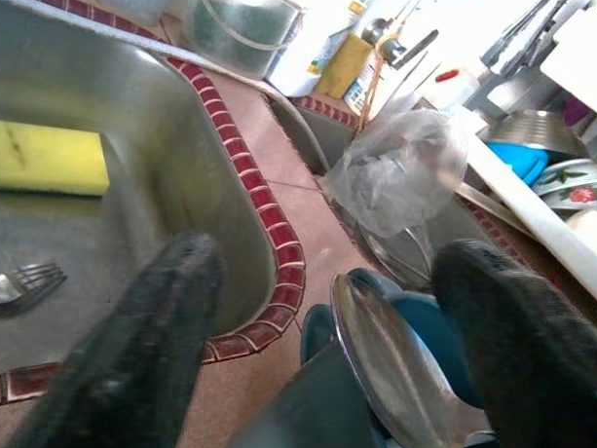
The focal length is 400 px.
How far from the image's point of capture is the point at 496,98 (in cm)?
75.1

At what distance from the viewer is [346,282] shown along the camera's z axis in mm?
97

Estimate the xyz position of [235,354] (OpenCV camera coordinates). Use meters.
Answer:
(-0.031, 0.065, 0.192)

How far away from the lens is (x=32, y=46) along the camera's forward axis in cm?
33.6

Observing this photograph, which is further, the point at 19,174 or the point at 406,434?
the point at 19,174

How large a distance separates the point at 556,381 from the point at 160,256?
0.077 m

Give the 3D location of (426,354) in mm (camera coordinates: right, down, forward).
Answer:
(36, 37, 110)

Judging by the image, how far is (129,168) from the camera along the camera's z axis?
0.433 meters

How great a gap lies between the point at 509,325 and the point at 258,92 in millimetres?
418

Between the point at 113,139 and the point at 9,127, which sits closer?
the point at 9,127

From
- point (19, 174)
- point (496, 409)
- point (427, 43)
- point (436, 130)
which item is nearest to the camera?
point (496, 409)

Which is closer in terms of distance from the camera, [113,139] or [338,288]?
[338,288]

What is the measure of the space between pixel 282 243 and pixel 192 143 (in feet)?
0.516

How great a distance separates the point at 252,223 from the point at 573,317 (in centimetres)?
25.0

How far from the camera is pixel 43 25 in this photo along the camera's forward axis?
1.075 feet

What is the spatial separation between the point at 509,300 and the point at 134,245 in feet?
1.253

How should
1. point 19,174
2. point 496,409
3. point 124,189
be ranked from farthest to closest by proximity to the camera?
point 124,189 > point 19,174 > point 496,409

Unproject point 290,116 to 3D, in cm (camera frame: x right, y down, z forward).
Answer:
(-1.1, -14.0, 50.7)

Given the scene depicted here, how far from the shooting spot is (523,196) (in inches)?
24.61

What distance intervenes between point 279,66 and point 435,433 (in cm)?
45.4

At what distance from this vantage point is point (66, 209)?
0.383 m

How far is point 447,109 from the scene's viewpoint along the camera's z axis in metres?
0.716

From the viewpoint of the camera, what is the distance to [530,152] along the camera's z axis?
692mm
